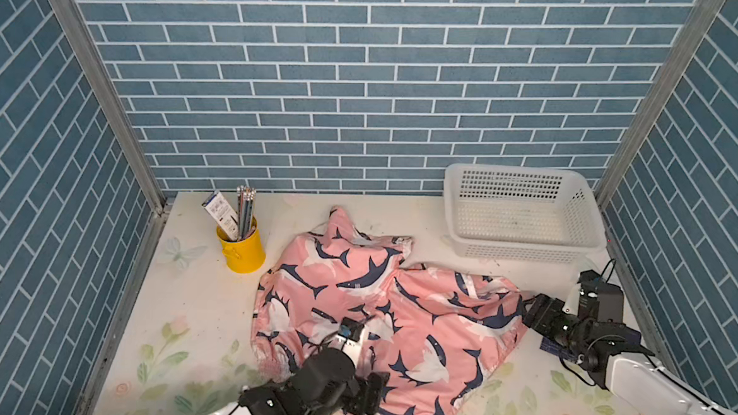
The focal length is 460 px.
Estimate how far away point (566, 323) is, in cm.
79.3
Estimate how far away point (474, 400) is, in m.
0.895
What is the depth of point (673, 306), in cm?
99.0
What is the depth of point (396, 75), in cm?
99.0
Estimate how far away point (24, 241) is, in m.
0.772
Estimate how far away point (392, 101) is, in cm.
104.1
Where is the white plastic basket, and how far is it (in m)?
(504, 213), 1.214 m
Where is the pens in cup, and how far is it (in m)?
(245, 196), 0.998 m
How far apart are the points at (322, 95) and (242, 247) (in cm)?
37.7
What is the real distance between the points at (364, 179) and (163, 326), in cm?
59.6
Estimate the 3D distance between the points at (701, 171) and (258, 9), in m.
0.911
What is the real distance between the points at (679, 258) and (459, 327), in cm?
47.7
